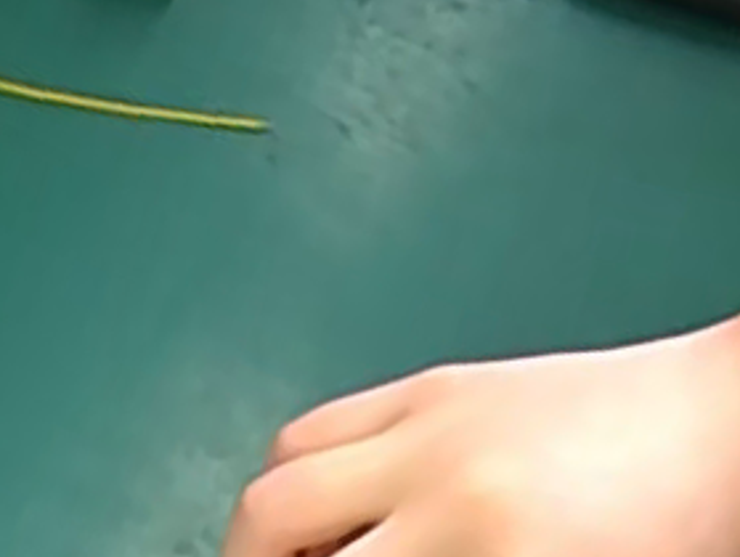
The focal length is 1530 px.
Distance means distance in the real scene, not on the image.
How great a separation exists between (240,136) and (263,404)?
0.07 m

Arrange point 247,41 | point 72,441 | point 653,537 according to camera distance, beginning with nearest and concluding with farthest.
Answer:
point 653,537
point 72,441
point 247,41

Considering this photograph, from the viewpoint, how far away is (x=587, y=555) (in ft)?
0.95

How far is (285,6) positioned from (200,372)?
0.317 feet

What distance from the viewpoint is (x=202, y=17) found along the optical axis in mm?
380

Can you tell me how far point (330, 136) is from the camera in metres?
0.37

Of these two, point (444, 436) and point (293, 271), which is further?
point (293, 271)

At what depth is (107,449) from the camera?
0.34 meters

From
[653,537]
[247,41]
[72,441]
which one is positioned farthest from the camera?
[247,41]

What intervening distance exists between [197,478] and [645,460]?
0.10 metres

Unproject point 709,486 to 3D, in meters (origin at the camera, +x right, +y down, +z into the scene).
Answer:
(0.066, 0.041, 0.305)

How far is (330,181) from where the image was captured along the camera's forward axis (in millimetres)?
369

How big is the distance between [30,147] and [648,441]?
0.520 ft

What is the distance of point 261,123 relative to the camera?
370 millimetres

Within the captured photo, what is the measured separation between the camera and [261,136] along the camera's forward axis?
1.212ft

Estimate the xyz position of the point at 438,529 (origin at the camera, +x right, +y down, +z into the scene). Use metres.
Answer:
(0.013, 0.047, 0.289)

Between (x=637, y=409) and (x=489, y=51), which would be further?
(x=489, y=51)

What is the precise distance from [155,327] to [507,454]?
3.74 inches

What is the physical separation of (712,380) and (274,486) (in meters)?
0.10

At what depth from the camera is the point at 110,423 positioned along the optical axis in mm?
345

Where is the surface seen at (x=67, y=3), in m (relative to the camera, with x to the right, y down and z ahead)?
(-0.075, -0.068, 0.377)

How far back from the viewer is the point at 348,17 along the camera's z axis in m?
0.38
